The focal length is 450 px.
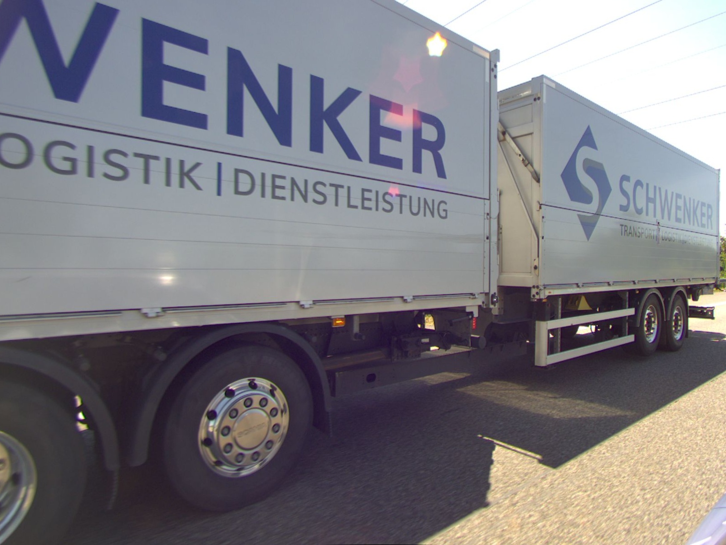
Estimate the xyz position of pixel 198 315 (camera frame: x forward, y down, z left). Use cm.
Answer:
(250, 22, 89)

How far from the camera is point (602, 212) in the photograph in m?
5.72

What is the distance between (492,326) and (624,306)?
264cm

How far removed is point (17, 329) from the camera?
2.10m

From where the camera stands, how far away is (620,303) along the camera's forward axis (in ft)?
24.2

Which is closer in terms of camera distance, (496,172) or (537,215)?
(537,215)

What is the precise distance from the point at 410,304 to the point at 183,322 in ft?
5.54

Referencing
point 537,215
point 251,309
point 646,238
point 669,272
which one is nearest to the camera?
point 251,309

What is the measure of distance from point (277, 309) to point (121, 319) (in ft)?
2.73

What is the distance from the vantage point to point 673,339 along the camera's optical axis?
26.1 feet

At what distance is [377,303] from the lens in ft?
10.8

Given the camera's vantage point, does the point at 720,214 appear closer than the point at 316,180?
No

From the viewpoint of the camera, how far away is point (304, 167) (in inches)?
119

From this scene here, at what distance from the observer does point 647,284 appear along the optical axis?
22.7 feet

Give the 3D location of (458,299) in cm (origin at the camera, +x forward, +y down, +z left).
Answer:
(396, 23, -85)

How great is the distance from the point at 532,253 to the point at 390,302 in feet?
9.15

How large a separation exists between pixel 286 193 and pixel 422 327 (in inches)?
180

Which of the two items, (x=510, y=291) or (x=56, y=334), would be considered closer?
(x=56, y=334)

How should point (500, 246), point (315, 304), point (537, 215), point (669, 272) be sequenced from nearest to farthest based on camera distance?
point (315, 304) < point (537, 215) < point (500, 246) < point (669, 272)

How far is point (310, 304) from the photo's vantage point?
294cm

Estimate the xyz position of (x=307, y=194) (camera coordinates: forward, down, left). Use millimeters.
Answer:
(3033, -502, 367)

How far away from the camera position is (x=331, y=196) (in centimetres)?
314

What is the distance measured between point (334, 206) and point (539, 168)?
3.29 m
